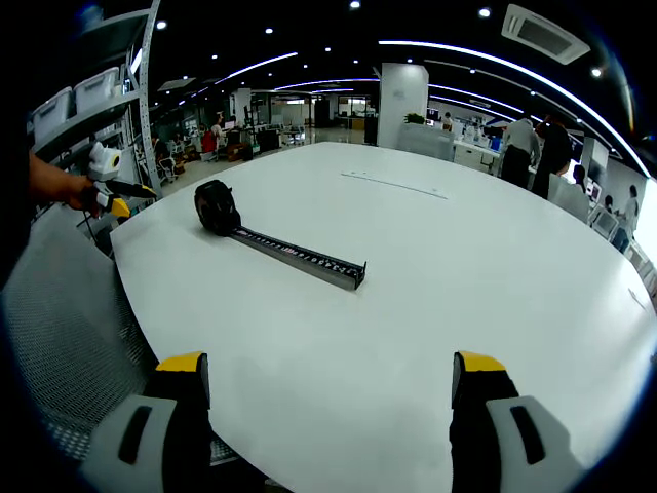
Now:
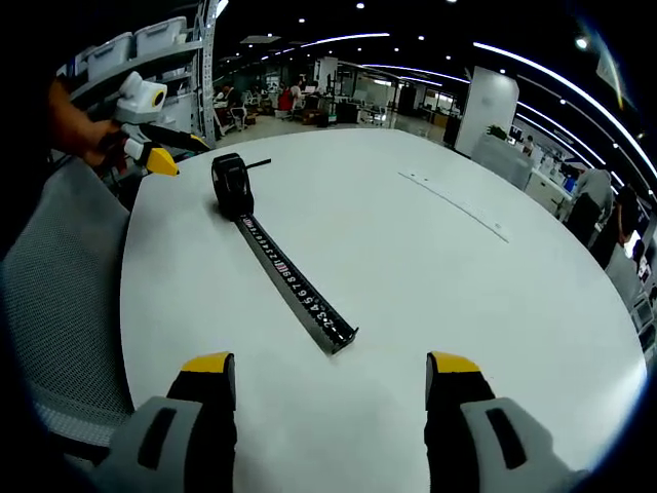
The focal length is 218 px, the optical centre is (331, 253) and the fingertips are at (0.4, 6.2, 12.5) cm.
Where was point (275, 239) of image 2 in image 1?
[273, 236]
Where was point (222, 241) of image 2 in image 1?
[224, 253]
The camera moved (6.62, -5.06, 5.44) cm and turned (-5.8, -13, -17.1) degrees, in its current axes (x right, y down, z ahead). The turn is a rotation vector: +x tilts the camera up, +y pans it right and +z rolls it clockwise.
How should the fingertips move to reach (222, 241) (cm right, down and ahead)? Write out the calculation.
In image 1: (224, 253)
Lens distortion: small
With the camera's turn undone = (224, 253) rotated by (5.8, 13, 17.1) degrees = (286, 209)
Shift in x = 286 − 222 = 64 px
Pixels from centre = 286 − 331 = -45 px
Depth = (focal length × move right − pixels from centre × move ahead) ÷ shift = (218 × 6.62 − (-45) × 5.44) ÷ 64 = (1443.16 − (-244.8)) ÷ 64 = 1687.96 ÷ 64 = 26.4 cm
Right of the camera ≈ -14.6 cm
Down from the camera ≈ -1.6 cm
Offset = (right, down, depth) − fingertips = (-14.6, -1.6, 26.4) − (0.4, 6.2, 12.5) = (-15.0, -7.8, 13.9) cm
Between the fingers? no
